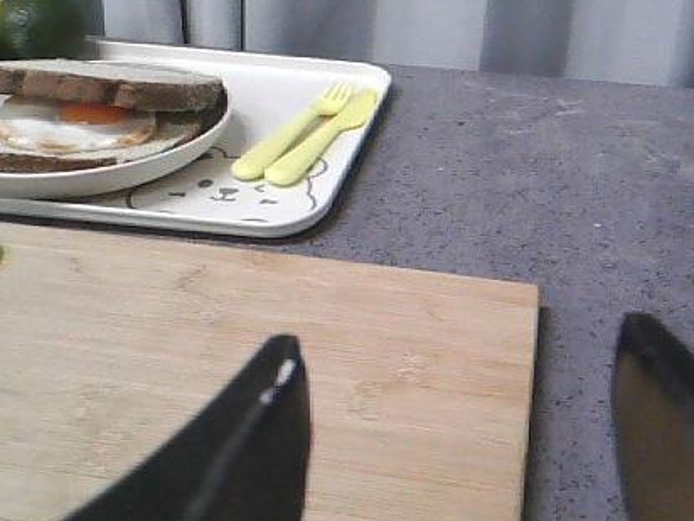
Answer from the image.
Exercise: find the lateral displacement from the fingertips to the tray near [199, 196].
16.0 centimeters left.
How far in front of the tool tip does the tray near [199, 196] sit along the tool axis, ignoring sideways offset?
~37.2 centimeters.
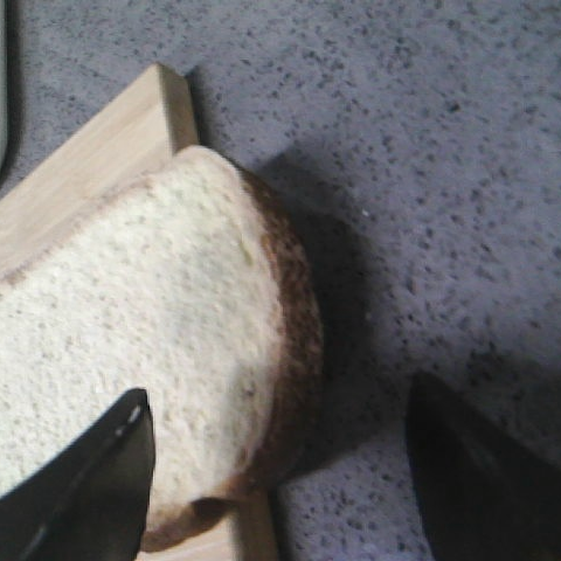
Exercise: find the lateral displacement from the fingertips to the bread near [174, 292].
3.1 centimeters left.
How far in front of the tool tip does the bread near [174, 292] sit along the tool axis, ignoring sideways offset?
~4.8 centimeters.
